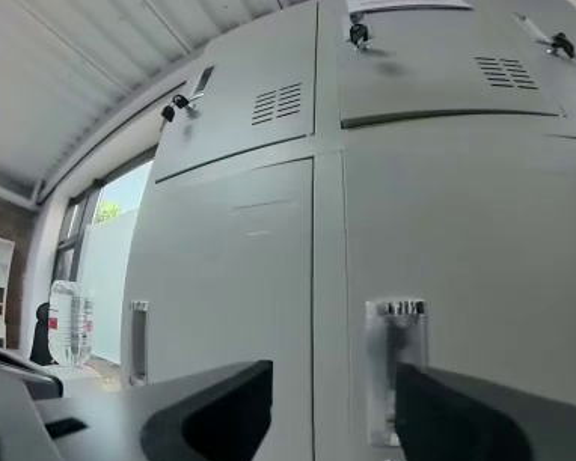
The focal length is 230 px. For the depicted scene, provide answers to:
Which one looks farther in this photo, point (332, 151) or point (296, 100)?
point (296, 100)

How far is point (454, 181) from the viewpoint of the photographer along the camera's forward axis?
0.524 feet

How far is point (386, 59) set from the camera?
23.5 centimetres

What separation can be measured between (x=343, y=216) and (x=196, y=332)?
0.600 ft

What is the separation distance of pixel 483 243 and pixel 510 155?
0.095 m

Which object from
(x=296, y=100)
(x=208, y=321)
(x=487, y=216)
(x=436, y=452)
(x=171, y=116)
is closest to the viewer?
(x=436, y=452)

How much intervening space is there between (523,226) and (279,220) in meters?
0.213

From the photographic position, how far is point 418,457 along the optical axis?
4.9 cm

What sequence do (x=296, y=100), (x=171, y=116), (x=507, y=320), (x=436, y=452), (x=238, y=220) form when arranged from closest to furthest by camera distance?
(x=436, y=452)
(x=507, y=320)
(x=238, y=220)
(x=296, y=100)
(x=171, y=116)

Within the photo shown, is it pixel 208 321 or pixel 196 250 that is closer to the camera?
pixel 208 321

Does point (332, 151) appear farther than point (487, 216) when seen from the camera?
Yes

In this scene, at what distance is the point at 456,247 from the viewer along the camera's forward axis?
0.143m

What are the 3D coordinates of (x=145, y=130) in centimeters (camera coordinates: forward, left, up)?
(179.7, 123.5, 86.4)

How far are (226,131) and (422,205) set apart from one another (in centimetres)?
26.5

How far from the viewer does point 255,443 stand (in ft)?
0.221

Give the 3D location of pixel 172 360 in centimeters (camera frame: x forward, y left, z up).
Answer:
(21.6, 12.9, -13.6)

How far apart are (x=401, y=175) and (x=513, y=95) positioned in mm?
174

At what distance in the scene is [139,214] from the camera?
0.334 m

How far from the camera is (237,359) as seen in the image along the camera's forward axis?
7.36 inches

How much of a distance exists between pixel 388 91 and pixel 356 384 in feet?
0.938

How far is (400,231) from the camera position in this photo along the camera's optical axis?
16.6cm

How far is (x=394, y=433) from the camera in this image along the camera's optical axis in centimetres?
11.4

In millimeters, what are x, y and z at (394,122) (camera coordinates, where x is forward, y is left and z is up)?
(204, -103, 112)
